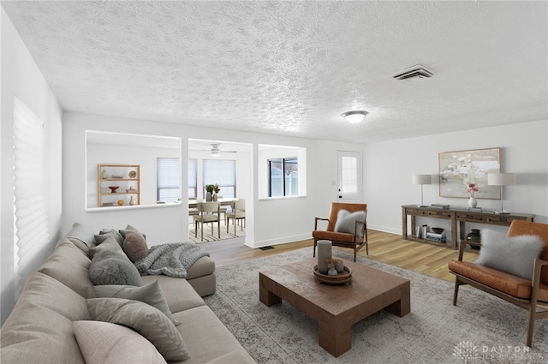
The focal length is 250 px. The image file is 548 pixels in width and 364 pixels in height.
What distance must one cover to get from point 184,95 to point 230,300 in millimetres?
2399

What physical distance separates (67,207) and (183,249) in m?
1.87

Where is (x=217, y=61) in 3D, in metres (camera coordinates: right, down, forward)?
(-0.46, -0.99, 2.07)

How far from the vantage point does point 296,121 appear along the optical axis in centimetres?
417

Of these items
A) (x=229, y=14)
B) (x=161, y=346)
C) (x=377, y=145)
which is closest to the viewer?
(x=161, y=346)

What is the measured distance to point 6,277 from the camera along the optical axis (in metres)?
1.46

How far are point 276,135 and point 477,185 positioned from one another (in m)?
4.10

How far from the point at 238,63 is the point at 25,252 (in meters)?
2.13

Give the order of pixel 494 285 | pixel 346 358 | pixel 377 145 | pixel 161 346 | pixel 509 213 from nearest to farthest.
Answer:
1. pixel 161 346
2. pixel 346 358
3. pixel 494 285
4. pixel 509 213
5. pixel 377 145

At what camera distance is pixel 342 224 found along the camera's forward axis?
4.40 metres

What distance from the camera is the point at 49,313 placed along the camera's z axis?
1.06 m

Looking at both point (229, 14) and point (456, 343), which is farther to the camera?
point (456, 343)

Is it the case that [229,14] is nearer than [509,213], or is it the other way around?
[229,14]

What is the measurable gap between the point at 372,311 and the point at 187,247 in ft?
7.22

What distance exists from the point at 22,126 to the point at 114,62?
2.64ft

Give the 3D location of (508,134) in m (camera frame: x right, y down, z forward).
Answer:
(4.28, -0.86, 4.63)

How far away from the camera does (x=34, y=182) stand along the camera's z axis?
2.05 metres

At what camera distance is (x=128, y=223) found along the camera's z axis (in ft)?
13.0

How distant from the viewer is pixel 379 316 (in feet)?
8.33

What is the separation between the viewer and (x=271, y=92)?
2797 millimetres

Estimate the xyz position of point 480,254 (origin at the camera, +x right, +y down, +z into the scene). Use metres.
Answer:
(2.18, 0.77, 2.67)

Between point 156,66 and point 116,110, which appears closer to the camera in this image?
point 156,66

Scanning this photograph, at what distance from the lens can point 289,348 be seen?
209cm
